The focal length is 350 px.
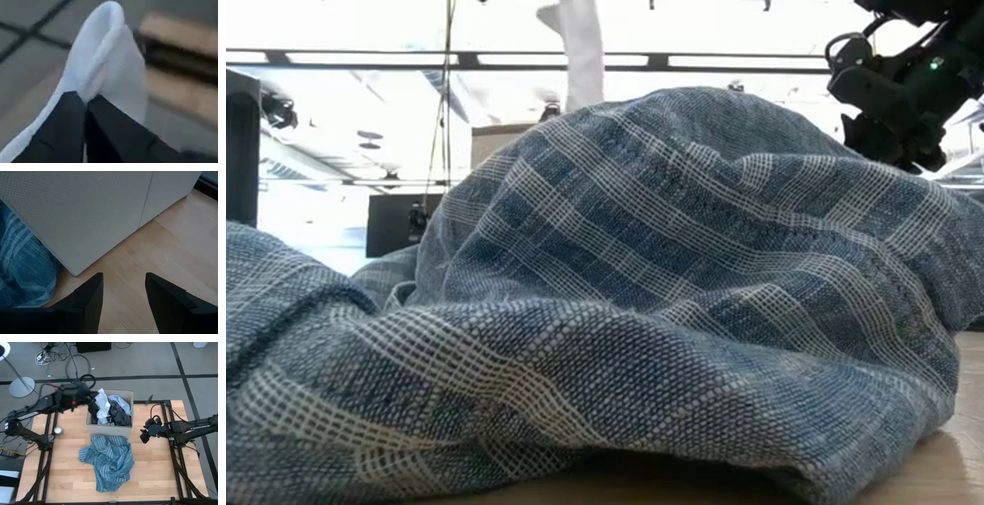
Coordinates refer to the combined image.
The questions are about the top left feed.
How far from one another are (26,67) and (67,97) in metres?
1.809

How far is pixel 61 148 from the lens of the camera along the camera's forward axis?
71 millimetres

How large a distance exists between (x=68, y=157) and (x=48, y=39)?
6.634 feet

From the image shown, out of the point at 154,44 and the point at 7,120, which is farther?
the point at 154,44

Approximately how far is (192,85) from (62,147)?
0.659m

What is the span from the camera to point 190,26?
84.6 centimetres

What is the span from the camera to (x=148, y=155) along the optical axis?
0.071 meters

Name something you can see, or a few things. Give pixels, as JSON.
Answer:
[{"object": "sock", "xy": [108, 58]}]

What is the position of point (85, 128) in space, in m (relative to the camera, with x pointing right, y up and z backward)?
(-0.007, -0.013, -0.096)

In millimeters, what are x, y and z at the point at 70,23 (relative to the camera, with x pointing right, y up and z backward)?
(-244, 361, -2162)

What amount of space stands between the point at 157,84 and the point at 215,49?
0.544ft

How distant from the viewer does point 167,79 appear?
0.719m

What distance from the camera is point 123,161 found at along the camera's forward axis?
72mm

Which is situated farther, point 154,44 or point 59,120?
point 154,44

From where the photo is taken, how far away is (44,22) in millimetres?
2173

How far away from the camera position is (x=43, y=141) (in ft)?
0.241

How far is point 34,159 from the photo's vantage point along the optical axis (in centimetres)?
6.6

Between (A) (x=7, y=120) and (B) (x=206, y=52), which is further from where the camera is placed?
(B) (x=206, y=52)
